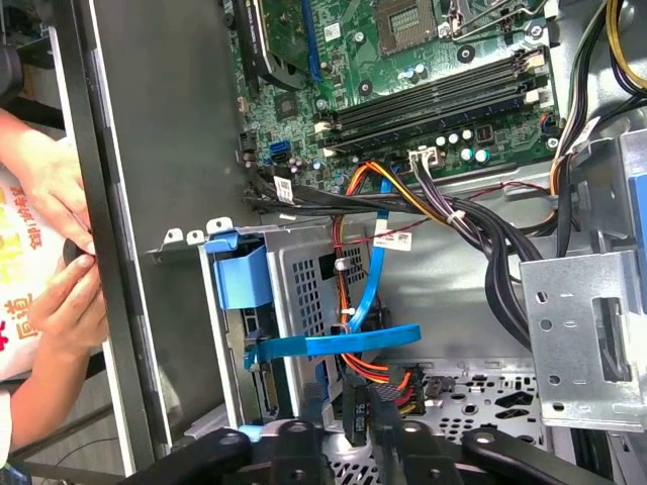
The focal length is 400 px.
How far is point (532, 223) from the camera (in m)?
0.280
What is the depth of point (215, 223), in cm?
20.7
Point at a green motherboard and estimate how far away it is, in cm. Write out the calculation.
Position in the image: (391, 63)
Opposite edges: (240, 95), (552, 95)
Size in pixels = 552 - 240 = 312 px
Real size: about 24.8 cm
Distance = focal length * real size / size in pixels = 400 * 24.8 / 312 = 31.8 cm
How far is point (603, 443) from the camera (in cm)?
15.3
